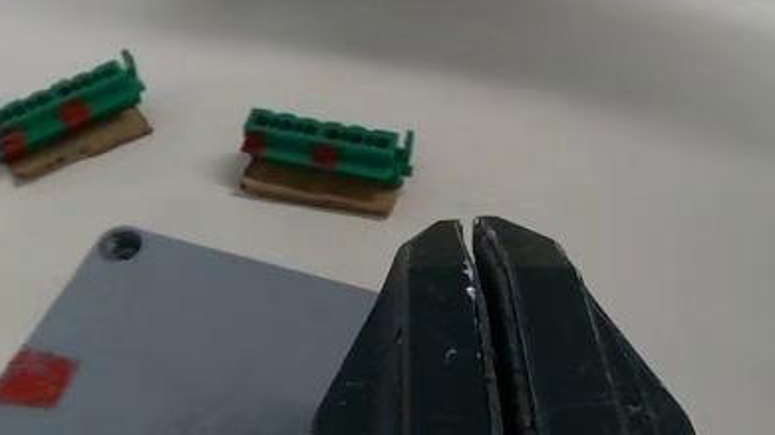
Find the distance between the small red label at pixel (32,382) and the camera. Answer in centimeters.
Somewhere near 11.8 cm.
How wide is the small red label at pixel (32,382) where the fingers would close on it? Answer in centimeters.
I'd say 1.1 cm.
